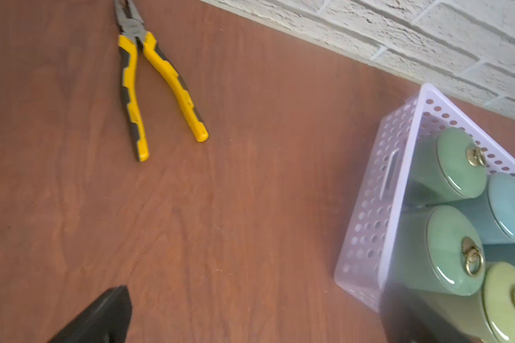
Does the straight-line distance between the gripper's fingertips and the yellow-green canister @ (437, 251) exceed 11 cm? Yes
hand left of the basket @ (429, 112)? Yes
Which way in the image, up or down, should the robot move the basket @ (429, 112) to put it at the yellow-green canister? Down
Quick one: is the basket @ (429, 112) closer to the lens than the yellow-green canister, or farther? Farther
